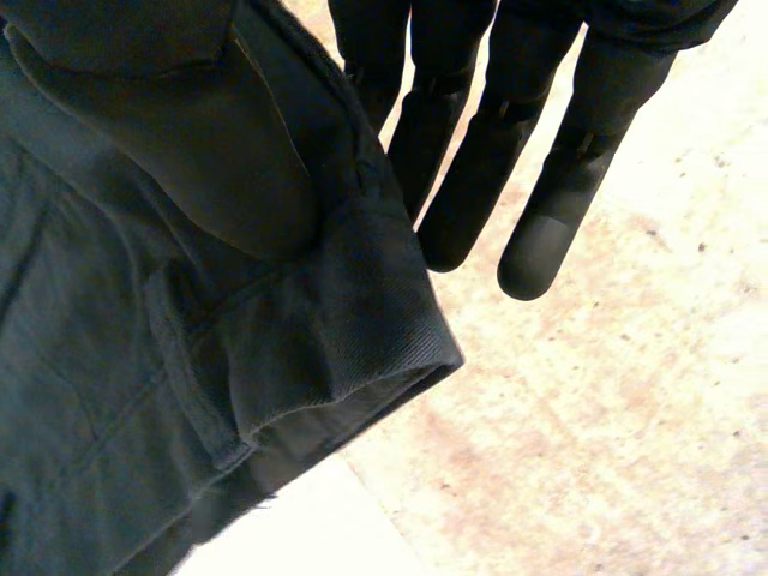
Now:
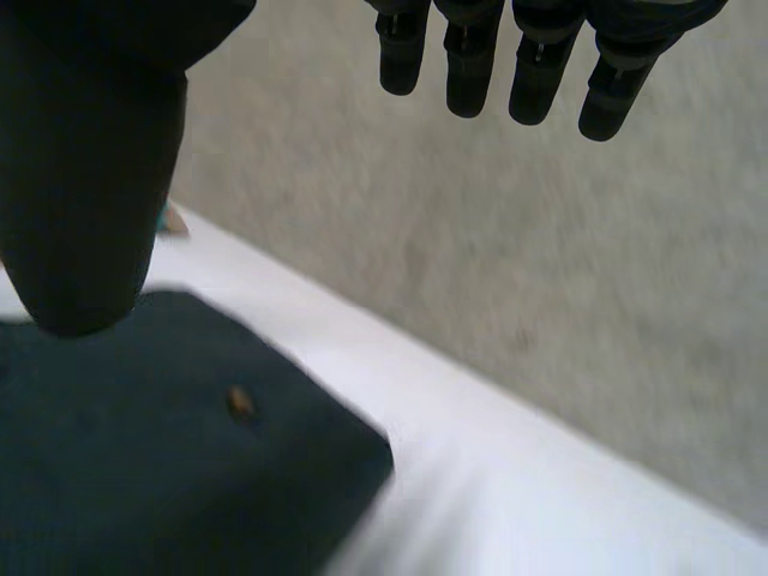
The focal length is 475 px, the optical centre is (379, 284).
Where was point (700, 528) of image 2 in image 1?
out of view
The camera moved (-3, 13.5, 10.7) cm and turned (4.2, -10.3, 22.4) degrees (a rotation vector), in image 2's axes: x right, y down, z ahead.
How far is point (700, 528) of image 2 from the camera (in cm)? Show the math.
In image 1: out of view, so can't triangulate
Estimated depth ≈ 48.4 cm
